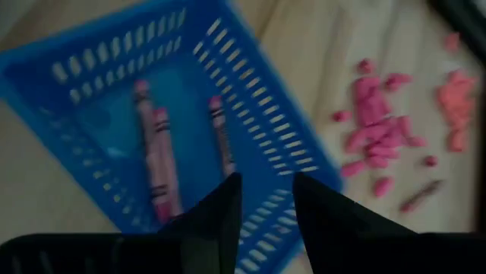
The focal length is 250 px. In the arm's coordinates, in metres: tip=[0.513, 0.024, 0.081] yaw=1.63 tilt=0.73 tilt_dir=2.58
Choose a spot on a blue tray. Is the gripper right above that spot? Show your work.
Blue tray: at (179, 44)
Going straight down, the gripper lands at: (210, 184)
Error right in the image ≈ -0.032 m
Error up in the image ≈ 0.093 m
Image right, in the arm's axes = (cos(yaw), sin(yaw)) = (cos(1.63), sin(1.63)) = (-0.059, 0.998)
Image up, in the arm's axes = (-sin(yaw), cos(yaw)) = (-0.998, -0.059)
Move = error right × image right + error up × image up = -0.032 × (-0.059, 0.998) + 0.093 × (-0.998, -0.059) = (-0.091, -0.037) m
Target = tip + move = (0.513, 0.024) + (-0.091, -0.037) = (0.422, -0.013) m
Distance to move = √((-0.091)² + (-0.037)²) = 0.098 m
Lined up (within 0.02 m)? 0.098 ≥ 0.02, so no
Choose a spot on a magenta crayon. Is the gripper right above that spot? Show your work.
Magenta crayon: at (218, 117)
Going straight down, the gripper lands at: (210, 184)
Error right in the image ≈ 0.001 m
Error up in the image ≈ 0.048 m
Image right, in the arm's axes = (cos(yaw), sin(yaw)) = (cos(1.63), sin(1.63)) = (-0.059, 0.998)
Image up, in the arm's axes = (-sin(yaw), cos(yaw)) = (-0.998, -0.059)
Move = error right × image right + error up × image up = 0.001 × (-0.059, 0.998) + 0.048 × (-0.998, -0.059) = (-0.048, -0.002) m
Target = tip + move = (0.513, 0.024) + (-0.048, -0.002) = (0.465, 0.022) m
Distance to move = √((-0.048)² + (-0.002)²) = 0.048 m
Lined up (within 0.02 m)? 0.048 ≥ 0.02, so no
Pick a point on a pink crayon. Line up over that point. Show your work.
Pink crayon: at (159, 189)
Going straight down, the gripper lands at: (210, 184)
Error right in the image ≈ -0.035 m
Error up in the image ≈ -0.004 m
Image right, in the arm's axes = (cos(yaw), sin(yaw)) = (cos(1.63), sin(1.63)) = (-0.059, 0.998)
Image up, in the arm's axes = (-sin(yaw), cos(yaw)) = (-0.998, -0.059)
Move = error right × image right + error up × image up = -0.035 × (-0.059, 0.998) + (-0.004) × (-0.998, -0.059) = (0.006, -0.035) m
Target = tip + move = (0.513, 0.024) + (0.006, -0.035) = (0.519, -0.011) m
Distance to move = √(0.006² + (-0.035)²) = 0.036 m
Lined up before moving (within 0.02 m)? 0.036 ≥ 0.02, so no
